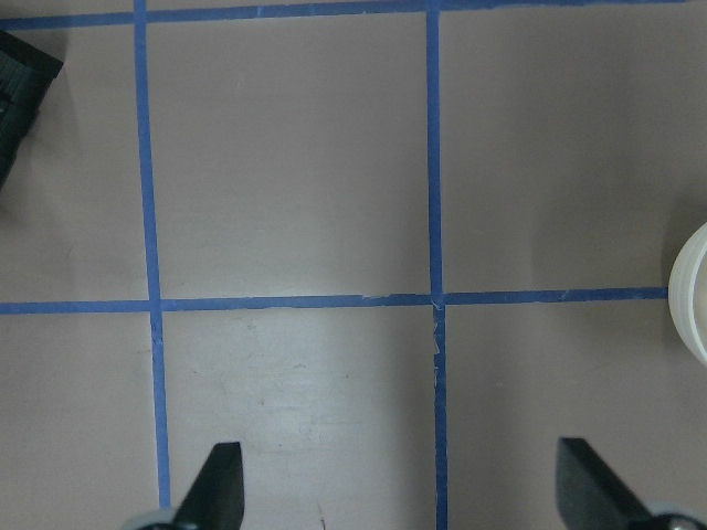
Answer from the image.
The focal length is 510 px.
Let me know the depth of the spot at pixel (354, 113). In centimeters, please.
42.0
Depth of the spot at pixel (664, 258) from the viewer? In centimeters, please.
41.9
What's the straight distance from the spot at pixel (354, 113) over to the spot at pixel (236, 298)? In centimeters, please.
18.3
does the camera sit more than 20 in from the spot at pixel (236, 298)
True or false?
False.
